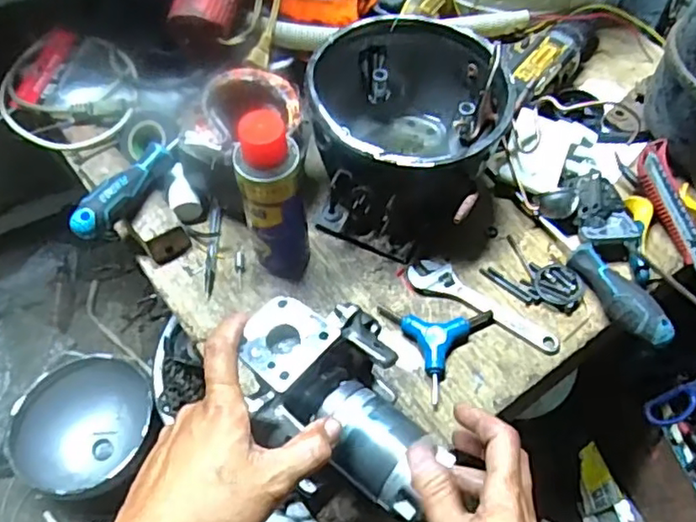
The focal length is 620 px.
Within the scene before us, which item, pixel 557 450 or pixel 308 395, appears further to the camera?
pixel 557 450

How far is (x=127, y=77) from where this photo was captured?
650 millimetres

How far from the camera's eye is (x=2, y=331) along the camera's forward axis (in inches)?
33.07

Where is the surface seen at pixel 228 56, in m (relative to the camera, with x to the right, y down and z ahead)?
(-0.119, -0.203, 0.630)

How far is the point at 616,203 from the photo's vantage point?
0.611 m

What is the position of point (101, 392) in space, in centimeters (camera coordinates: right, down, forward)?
(-32.9, 17.7, 83.5)

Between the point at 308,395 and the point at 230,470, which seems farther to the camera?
the point at 308,395

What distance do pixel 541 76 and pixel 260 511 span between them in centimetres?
51.4

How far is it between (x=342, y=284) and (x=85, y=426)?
1.472ft

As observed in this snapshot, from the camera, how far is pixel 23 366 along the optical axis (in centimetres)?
83.7

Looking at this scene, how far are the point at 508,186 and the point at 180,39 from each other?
358 mm

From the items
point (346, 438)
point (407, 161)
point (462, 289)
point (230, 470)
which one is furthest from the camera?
point (462, 289)

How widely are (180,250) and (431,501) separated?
346 mm

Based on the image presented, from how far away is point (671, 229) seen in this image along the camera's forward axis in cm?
59.4

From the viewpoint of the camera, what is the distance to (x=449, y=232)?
1.948 feet

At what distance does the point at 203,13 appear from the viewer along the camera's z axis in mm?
601

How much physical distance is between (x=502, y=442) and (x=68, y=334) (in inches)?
27.56

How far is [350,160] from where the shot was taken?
56.4 centimetres

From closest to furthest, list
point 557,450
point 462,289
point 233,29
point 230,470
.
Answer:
point 230,470 → point 462,289 → point 233,29 → point 557,450

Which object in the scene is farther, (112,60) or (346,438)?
(112,60)

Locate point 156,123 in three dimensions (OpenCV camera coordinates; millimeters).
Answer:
(-186, -133, 617)

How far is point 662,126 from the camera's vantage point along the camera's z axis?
0.615m

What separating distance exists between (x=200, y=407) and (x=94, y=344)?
56.5cm
